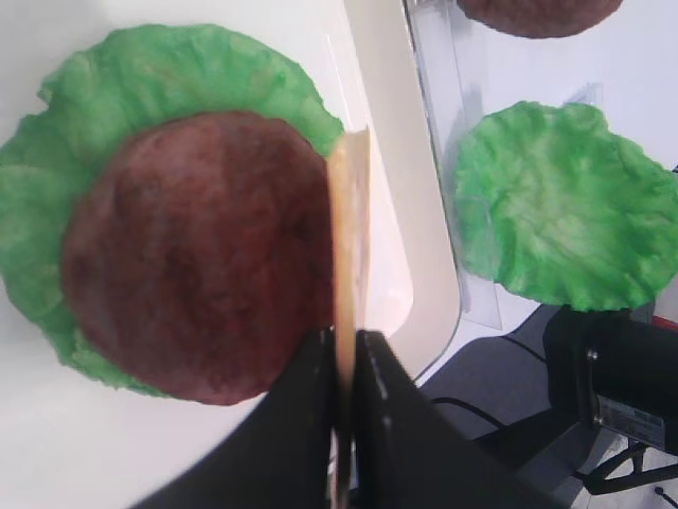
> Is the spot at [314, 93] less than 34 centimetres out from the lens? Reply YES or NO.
YES
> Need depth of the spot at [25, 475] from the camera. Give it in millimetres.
Looks like 164 millimetres.
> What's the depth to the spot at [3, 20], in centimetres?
Roughly 14.0 centimetres from the viewpoint.
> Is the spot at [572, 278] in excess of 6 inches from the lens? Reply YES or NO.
YES
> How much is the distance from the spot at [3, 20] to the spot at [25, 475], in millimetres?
136 millimetres or so.
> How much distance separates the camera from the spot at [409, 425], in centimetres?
About 7.8 centimetres from the camera.
